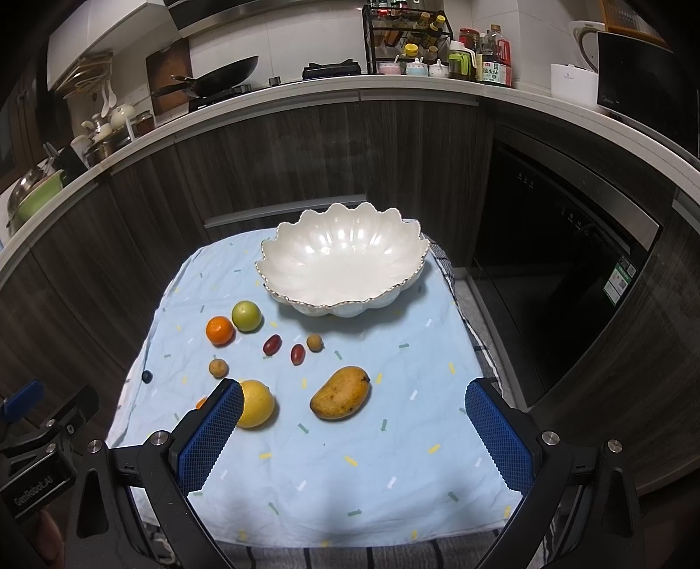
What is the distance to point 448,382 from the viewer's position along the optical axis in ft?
1.02

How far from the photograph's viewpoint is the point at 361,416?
29.6 centimetres

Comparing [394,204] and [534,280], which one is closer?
[534,280]

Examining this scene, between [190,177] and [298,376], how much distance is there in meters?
0.78

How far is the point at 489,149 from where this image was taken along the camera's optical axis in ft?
2.15

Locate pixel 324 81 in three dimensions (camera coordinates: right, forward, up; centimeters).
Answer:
(-7.7, 52.6, 57.6)

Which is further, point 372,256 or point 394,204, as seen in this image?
point 394,204

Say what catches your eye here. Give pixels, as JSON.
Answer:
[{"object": "bowl", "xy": [306, 301]}]

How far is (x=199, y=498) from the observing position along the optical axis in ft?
0.72

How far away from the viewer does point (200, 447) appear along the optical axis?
68mm

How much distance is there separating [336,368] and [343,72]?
35.65 inches

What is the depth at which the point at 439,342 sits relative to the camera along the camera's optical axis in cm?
35.4

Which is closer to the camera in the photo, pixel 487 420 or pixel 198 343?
pixel 487 420

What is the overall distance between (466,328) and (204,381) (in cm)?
39.0

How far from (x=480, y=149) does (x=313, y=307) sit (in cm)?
74.9

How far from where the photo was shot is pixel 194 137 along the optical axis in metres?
0.60

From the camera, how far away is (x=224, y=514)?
0.21m

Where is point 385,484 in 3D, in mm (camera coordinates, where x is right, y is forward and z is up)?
(33, 235, -191)
